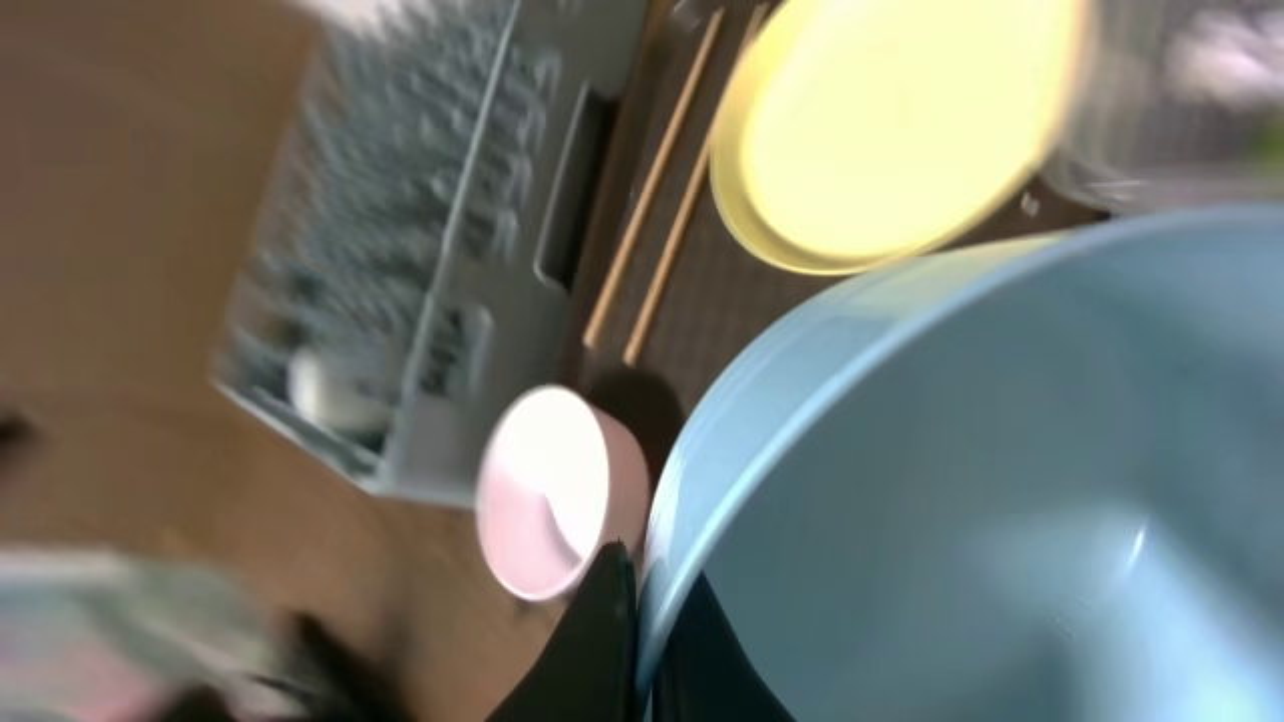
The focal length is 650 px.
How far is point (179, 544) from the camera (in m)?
0.91
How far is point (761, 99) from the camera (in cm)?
37.7
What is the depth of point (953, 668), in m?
0.13
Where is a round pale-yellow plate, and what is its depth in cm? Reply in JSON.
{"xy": [897, 99], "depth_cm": 31.9}
